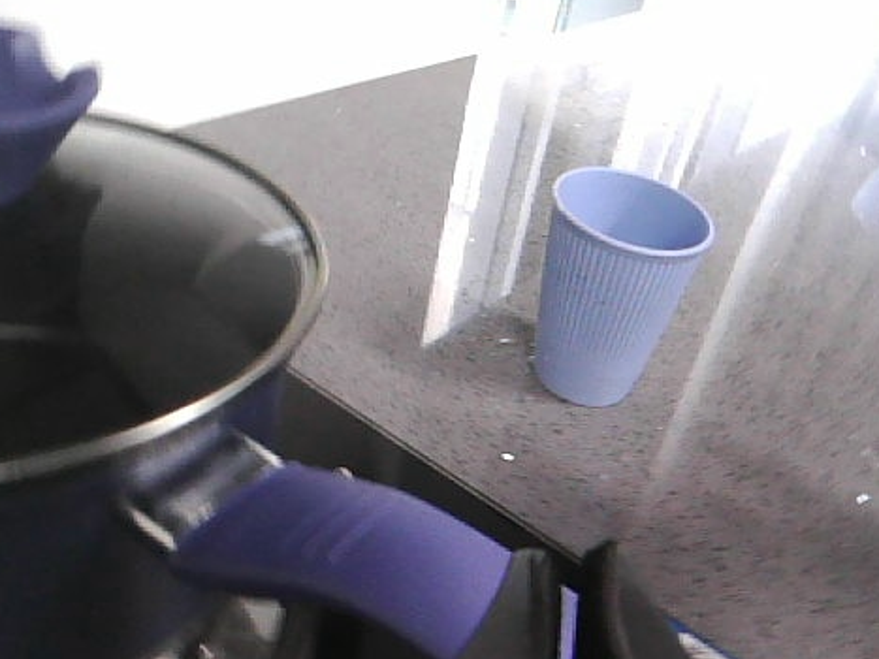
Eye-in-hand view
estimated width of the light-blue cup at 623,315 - 7.2 centimetres
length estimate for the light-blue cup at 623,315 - 12.4 centimetres
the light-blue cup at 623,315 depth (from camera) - 45.9 centimetres
